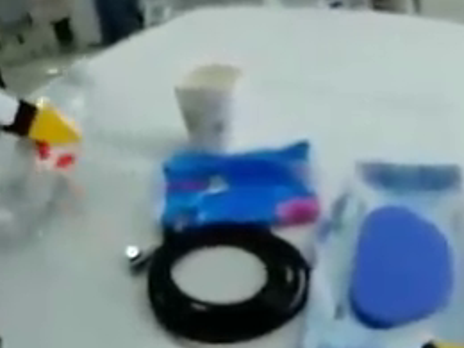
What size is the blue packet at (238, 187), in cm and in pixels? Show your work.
Real size ≈ 12.5 cm
Edges: (164, 195), (310, 181)
Size in the image = √((310 − 164)² + (195 − 181)²) = 147 px
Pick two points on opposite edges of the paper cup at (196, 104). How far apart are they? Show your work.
Real size ≈ 5.7 cm
Edges: (177, 101), (233, 111)
Size in the image = √((233 − 177)² + (111 − 101)²) = 57 px
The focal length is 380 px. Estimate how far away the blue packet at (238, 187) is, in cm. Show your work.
Distance from the camera = focal length × real size / size in the image = 380 × 12.5 / 147 = 32.3 cm
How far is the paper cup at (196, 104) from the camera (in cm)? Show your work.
Distance from the camera = focal length × real size / size in the image = 380 × 5.7 / 57 = 38.0 cm
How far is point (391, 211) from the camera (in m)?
0.274
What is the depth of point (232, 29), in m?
0.840
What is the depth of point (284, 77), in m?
0.556
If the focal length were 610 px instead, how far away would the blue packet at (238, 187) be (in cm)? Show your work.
Distance from the camera = focal length × real size / size in the image = 610 × 12.5 / 147 = 51.9 cm
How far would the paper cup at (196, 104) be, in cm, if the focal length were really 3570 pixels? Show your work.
Distance from the camera = focal length × real size / size in the image = 3570 × 5.7 / 57 = 357.0 cm
